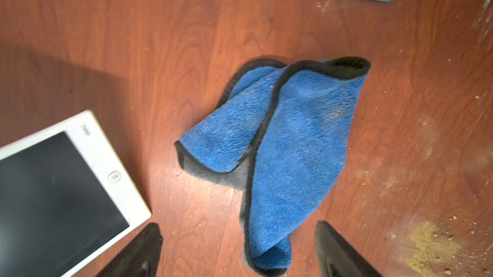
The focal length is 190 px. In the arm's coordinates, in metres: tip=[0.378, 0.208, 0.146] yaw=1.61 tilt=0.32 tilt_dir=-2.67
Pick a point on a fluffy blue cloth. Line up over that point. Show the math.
Fluffy blue cloth: at (268, 147)
Going straight down, the gripper lands at: (256, 162)
Error right in the image ≈ 0.011 m
Error up in the image ≈ 0.016 m
Image right, in the arm's axes = (cos(yaw), sin(yaw)) = (cos(1.61), sin(1.61)) = (-0.039, 0.999)
Image up, in the arm's axes = (-sin(yaw), cos(yaw)) = (-0.999, -0.039)
Move = error right × image right + error up × image up = 0.011 × (-0.039, 0.999) + 0.016 × (-0.999, -0.039) = (-0.016, 0.010) m
Goal = tip + move = (0.378, 0.208) + (-0.016, 0.010) = (0.362, 0.218) m
Length of the move = √((-0.016)² + 0.010²) = 0.019 m
Lined up before moving (within 0.02 m)? 0.019 < 0.02, so yes
